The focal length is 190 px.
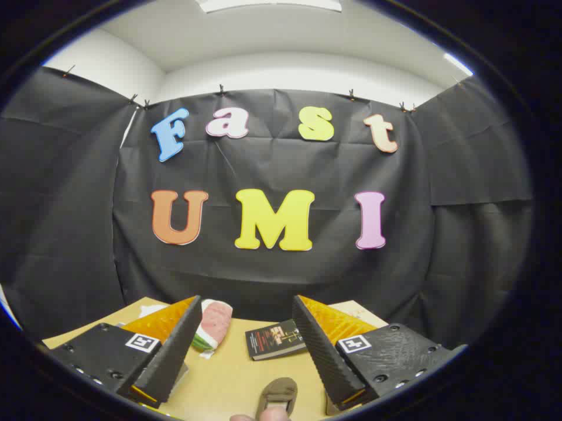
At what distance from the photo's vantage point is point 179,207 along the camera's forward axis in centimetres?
85.0

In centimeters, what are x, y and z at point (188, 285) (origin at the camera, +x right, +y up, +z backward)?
(-44.9, -43.2, -79.1)

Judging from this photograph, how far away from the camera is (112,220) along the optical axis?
2.533ft

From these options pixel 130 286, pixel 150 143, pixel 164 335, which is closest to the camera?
pixel 164 335

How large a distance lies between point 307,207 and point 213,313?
636mm

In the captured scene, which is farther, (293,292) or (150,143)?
(150,143)

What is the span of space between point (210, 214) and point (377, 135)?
1032 mm

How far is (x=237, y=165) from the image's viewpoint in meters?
0.87

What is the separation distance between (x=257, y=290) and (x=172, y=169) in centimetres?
83.9

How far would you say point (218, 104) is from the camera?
0.92 metres

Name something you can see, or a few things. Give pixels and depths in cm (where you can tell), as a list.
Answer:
- dark booklet (274, 339): 48.6 cm
- watermelon-slice toy (213, 323): 50.1 cm
- brown shoe (278, 394)
- tan table (226, 380)

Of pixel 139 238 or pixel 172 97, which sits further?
pixel 172 97

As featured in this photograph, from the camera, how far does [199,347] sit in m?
0.38

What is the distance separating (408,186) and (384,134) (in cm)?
36.5

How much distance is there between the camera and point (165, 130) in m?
0.90

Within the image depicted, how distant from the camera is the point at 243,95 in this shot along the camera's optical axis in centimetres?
91.3

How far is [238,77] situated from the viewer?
0.98 metres

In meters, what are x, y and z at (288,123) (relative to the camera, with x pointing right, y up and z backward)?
(0.053, 0.523, -0.888)
